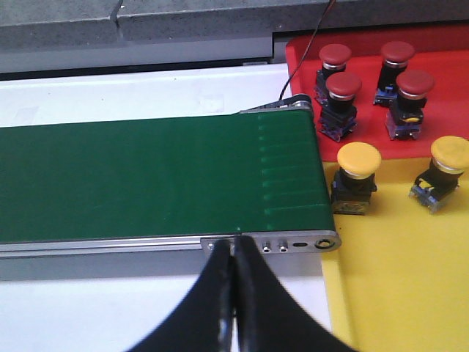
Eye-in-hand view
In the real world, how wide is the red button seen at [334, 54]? 0.037 metres.
